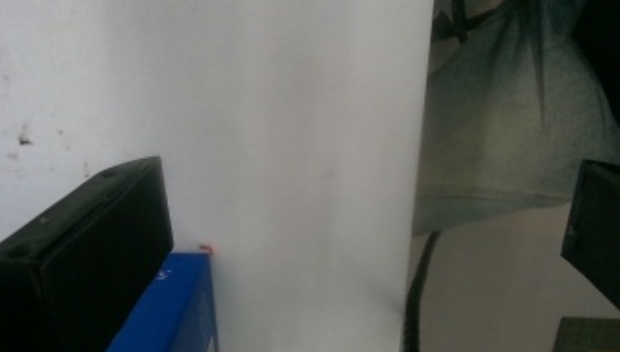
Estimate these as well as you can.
Is the point at (550, 228) out past 20 inches from the camera?
[A] Yes
[B] No
=> [A] Yes
Is the point at (546, 300) out past 90 inches from the camera?
[A] No
[B] Yes
=> [A] No
Is the point at (310, 56) out past 5 inches from the camera?
[A] No
[B] Yes
=> [B] Yes
Is the point at (410, 90) out past 6 inches from the camera?
[A] No
[B] Yes
=> [B] Yes
Is the point at (58, 224) out past 5 inches from the camera?
[A] Yes
[B] No
=> [B] No
Is the point at (511, 23) out past 10 inches from the camera?
[A] No
[B] Yes
=> [B] Yes
